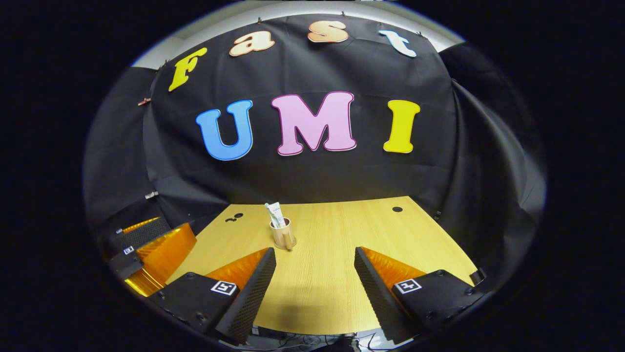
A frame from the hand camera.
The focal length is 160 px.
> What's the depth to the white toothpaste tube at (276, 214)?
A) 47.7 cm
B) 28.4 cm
A
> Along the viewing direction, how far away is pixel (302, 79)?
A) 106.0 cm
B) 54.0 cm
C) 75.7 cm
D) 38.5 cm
B
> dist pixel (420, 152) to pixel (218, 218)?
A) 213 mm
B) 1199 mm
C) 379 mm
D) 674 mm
B
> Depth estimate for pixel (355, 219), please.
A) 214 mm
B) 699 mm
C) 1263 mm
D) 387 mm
B
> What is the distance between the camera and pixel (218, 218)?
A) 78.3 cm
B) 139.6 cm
A
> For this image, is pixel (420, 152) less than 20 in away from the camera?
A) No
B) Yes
A
